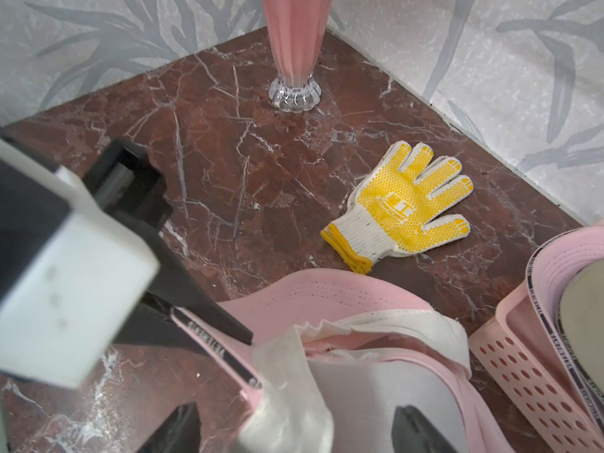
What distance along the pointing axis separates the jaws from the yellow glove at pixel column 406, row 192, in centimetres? Still 34.8 centimetres.
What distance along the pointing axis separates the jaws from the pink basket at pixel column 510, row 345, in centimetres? Still 15.1 centimetres.
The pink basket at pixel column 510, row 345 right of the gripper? Yes
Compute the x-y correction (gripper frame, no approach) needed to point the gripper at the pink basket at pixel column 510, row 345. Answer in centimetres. To center the pink basket at pixel column 510, row 345 on the tool axis, the gripper moves 20.0 centimetres to the right and 11.4 centimetres down.
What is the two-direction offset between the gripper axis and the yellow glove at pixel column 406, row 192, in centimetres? To line the gripper up with the yellow glove at pixel column 406, row 192 in its own frame, it should move 15.4 centimetres to the right and 3.8 centimetres down.
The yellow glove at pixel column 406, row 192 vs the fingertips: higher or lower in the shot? In the shot, the yellow glove at pixel column 406, row 192 appears higher than the fingertips.
